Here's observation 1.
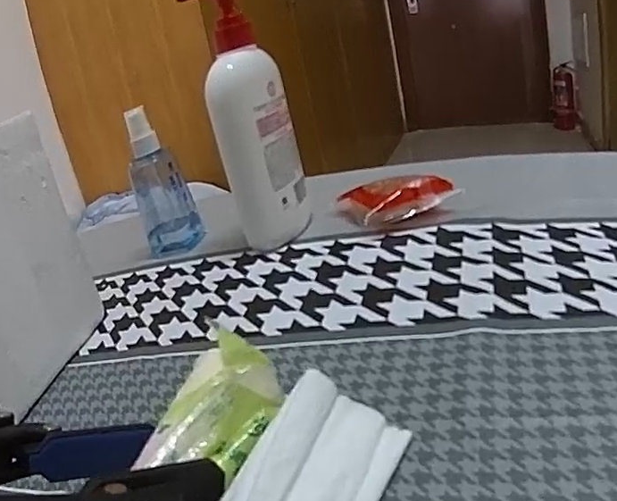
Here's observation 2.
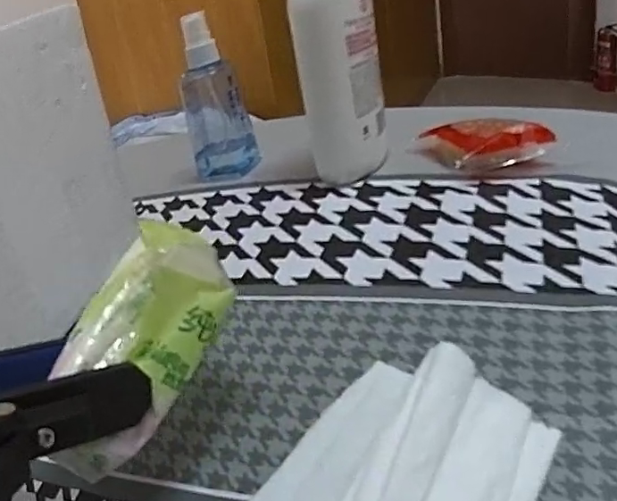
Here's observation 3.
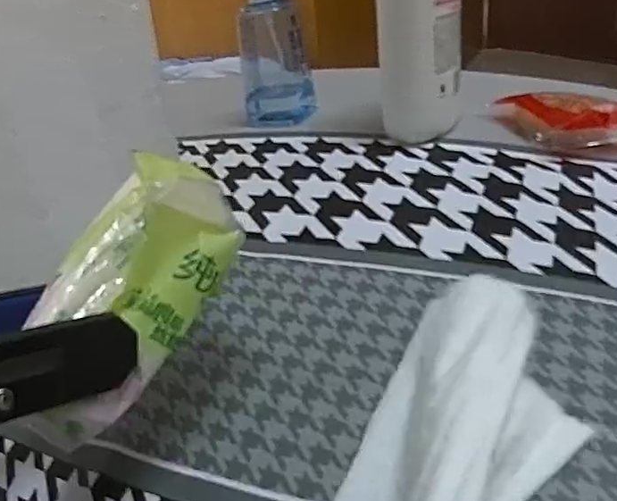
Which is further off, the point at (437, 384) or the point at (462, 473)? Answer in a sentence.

The point at (437, 384) sits farther back.

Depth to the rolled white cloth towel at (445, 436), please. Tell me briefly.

Approximately 10.7 cm.

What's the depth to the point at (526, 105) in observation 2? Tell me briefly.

Close to 288.0 cm.

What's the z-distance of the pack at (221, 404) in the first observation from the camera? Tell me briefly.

20.1 cm from the camera.

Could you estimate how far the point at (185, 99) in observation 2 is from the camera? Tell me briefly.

38.6 cm from the camera.

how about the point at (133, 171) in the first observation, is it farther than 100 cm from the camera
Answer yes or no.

No.

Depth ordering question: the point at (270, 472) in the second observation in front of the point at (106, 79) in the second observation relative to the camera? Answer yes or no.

Yes.

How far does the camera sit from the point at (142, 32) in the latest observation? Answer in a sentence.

It's roughly 25.2 cm from the lens.

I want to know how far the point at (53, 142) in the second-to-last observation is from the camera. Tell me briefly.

Roughly 26.1 cm from the viewpoint.

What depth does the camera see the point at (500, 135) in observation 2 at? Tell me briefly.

31.4 cm, roughly.

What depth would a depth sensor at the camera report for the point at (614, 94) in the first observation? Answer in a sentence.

The point at (614, 94) in the first observation sits about 233.7 cm away.

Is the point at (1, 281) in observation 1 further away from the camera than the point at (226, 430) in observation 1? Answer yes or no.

Yes.

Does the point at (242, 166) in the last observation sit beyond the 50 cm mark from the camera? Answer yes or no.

No.

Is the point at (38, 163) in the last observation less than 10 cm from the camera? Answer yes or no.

No.

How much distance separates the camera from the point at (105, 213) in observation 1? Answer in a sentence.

That's 159.8 cm.

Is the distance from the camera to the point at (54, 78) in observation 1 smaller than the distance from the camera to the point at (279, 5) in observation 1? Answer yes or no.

Yes.

